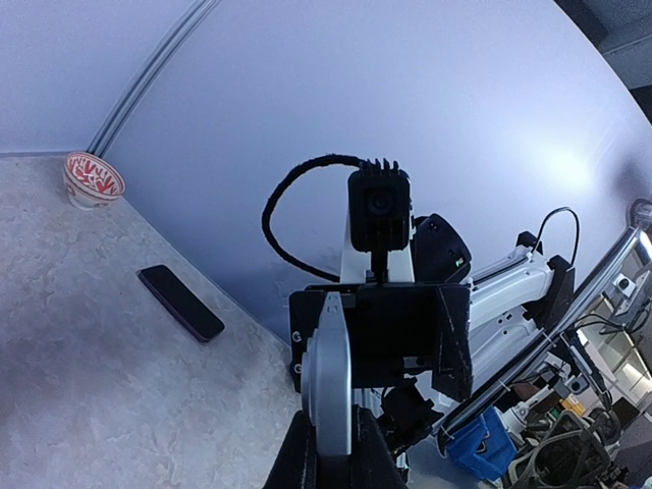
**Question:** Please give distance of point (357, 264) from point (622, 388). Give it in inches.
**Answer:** 204.6

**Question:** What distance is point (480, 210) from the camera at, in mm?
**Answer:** 655

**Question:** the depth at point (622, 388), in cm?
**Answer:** 327.4

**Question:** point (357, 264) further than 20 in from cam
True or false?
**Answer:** False

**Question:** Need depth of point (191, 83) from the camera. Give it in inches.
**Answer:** 25.3

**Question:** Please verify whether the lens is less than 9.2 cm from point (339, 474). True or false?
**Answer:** True

